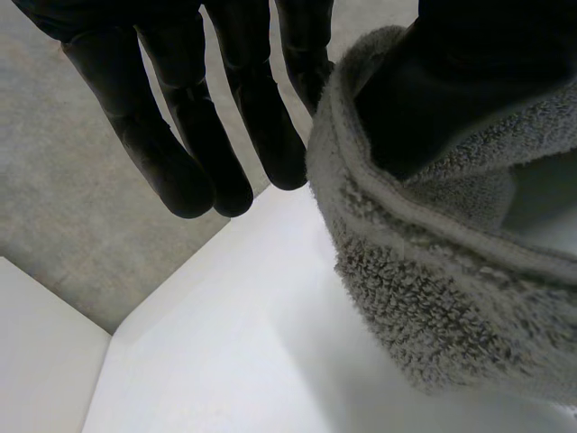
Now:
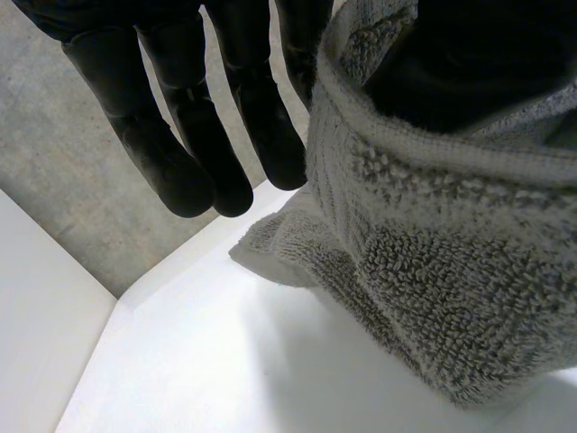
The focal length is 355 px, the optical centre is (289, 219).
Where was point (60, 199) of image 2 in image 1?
[53, 256]
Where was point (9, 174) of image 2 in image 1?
[5, 240]
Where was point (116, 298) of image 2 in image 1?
[110, 334]
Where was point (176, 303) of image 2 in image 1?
[161, 346]
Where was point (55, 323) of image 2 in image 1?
[62, 369]
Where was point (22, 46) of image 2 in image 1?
[7, 131]
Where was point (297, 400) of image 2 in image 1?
out of view
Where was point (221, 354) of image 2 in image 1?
[193, 396]
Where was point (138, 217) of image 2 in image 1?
[123, 263]
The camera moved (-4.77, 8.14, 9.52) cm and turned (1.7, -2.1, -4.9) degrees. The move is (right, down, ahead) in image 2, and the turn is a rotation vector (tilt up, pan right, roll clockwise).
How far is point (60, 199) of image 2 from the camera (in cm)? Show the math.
In image 1: (53, 256)
Lens distortion: small
Without the rotation = (53, 256) rotated by (-1.7, 2.1, 4.9) degrees = (68, 246)
Parallax in y = 246 - 199 = 47 px
Pixels from centre = 246 - 219 = 27 px
Depth = (focal length × move down - pixels from centre × move ahead) / parallax = (355 × 8.14 - 27 × 9.52) / 47 = (2889.7 - 257.04) / 47 = 2632.66 / 47 = 56.0 cm
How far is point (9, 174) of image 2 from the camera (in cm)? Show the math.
In image 1: (5, 240)
Lens distortion: small
Without the rotation = (5, 240) rotated by (-1.7, 2.1, 4.9) degrees = (24, 227)
Parallax in y = 227 - 174 = 53 px
Pixels from centre = 227 - 219 = 8 px
Depth = (focal length × move down - pixels from centre × move ahead) / parallax = (355 × 8.14 - 8 × 9.52) / 53 = (2889.7 - 76.16) / 53 = 2813.54 / 53 = 53.1 cm
